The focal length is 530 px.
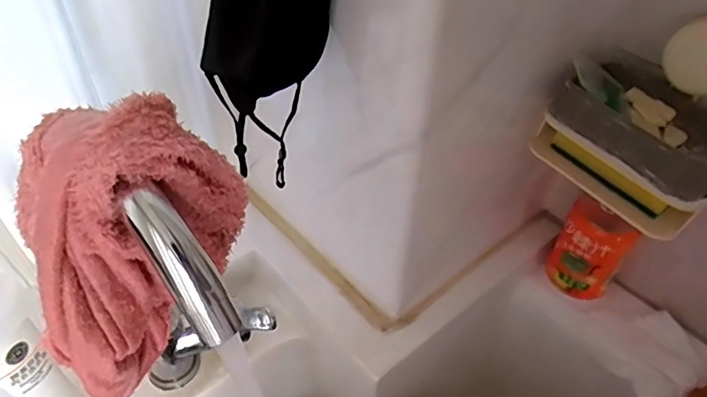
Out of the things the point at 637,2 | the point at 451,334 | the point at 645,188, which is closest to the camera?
the point at 645,188

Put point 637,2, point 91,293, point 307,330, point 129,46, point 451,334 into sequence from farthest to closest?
1. point 451,334
2. point 307,330
3. point 129,46
4. point 637,2
5. point 91,293

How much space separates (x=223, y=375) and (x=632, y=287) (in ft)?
1.35

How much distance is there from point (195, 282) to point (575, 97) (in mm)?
302

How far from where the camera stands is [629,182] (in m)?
0.39

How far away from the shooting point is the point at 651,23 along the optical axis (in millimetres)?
428

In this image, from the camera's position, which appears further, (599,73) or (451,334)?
(451,334)

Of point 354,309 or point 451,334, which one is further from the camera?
point 451,334

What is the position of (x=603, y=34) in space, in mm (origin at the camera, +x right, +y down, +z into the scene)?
(226, -149, 480)

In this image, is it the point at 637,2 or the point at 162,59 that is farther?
the point at 162,59

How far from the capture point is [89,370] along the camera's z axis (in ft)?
0.89

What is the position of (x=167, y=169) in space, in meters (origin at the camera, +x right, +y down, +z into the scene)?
(-0.087, -0.014, 0.243)

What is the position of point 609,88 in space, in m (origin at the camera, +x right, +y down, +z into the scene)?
(0.196, -0.084, 0.407)

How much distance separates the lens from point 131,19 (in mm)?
444

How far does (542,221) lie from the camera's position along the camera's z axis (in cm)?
57.4

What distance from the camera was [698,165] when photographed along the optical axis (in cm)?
34.6

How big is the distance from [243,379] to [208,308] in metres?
0.05

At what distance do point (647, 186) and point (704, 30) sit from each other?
4.28 inches

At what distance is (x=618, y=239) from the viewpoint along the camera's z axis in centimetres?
47.2

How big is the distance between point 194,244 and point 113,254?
47 millimetres

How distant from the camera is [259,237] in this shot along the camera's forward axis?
0.56 meters

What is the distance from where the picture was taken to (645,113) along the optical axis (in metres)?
0.41

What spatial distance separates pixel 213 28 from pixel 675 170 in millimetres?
321
